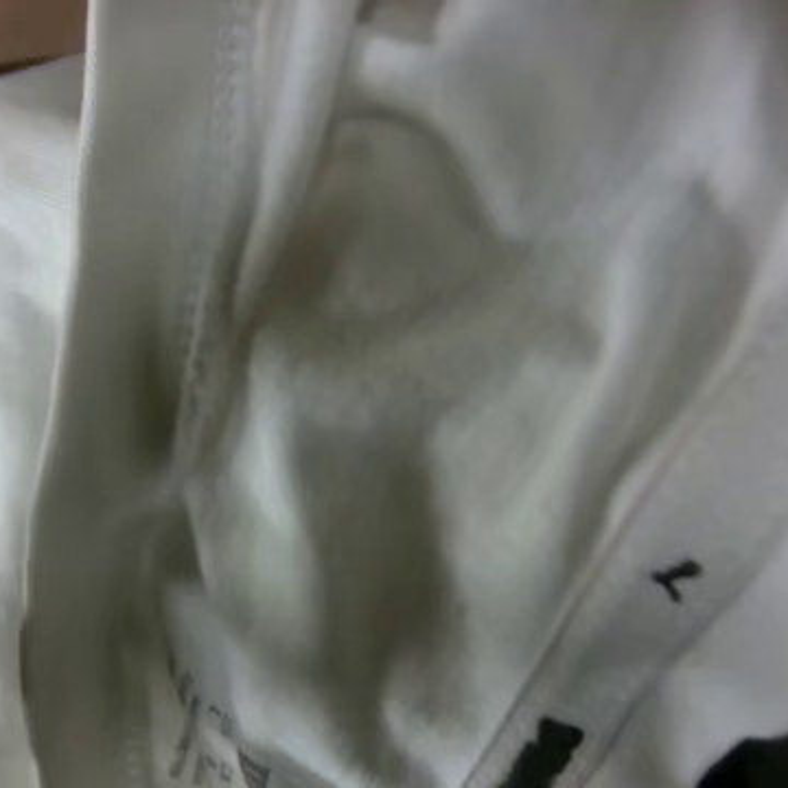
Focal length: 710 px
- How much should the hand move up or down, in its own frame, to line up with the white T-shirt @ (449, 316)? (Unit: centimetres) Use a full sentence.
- Relative to where the jaws point in the wrist view, the white T-shirt is 3.8cm up.
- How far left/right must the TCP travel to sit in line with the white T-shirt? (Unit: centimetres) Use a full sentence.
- Seen from the wrist camera, the white T-shirt is offset from the fingertips by 2.2cm right.
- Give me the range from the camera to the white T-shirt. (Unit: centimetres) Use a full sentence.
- The scene depth at the white T-shirt is 10.3cm.
